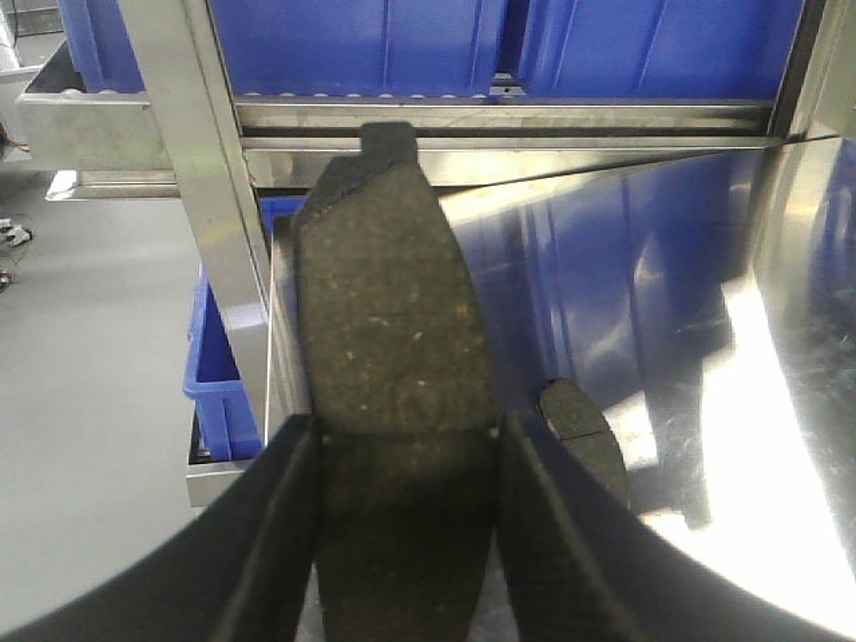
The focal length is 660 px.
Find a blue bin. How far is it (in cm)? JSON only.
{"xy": [583, 47], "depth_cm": 70.7}
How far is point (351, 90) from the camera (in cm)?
73.9
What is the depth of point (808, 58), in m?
0.660
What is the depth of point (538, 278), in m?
0.547
